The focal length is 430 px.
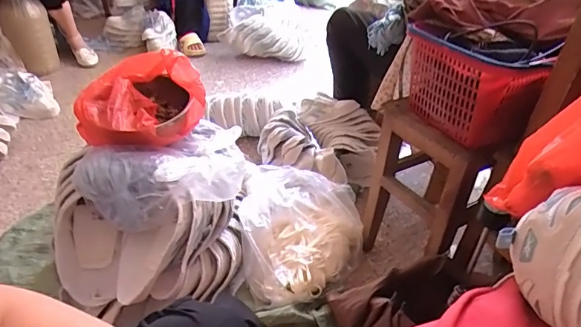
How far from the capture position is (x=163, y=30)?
2054 mm

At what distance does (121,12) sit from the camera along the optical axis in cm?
173.7

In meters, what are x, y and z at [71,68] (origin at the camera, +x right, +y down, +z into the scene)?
(-0.843, -0.368, 1.651)

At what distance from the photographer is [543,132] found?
495mm

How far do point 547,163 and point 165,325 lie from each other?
1.373 feet

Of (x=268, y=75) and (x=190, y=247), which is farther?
(x=268, y=75)

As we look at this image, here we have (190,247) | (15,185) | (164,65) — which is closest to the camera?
(190,247)

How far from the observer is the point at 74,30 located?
1.511 metres

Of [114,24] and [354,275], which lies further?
[114,24]

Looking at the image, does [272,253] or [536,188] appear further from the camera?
[272,253]

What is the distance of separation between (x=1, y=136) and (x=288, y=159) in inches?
33.86

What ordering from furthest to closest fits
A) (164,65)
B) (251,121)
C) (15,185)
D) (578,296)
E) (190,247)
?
(251,121)
(15,185)
(164,65)
(190,247)
(578,296)

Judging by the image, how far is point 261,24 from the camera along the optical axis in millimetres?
2238

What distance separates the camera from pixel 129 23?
1.868m

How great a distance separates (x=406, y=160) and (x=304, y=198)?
0.877 feet

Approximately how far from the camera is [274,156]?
130.6 centimetres

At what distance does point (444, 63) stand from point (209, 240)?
1.819 feet

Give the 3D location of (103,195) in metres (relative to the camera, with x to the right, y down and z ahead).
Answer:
(-0.331, 0.056, 0.759)

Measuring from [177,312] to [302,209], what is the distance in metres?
0.656

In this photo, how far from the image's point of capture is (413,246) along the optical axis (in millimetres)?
1142

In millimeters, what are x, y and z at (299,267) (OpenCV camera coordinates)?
(20, 230, 944)

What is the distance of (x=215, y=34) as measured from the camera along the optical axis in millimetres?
2258

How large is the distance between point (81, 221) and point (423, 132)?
0.704 m
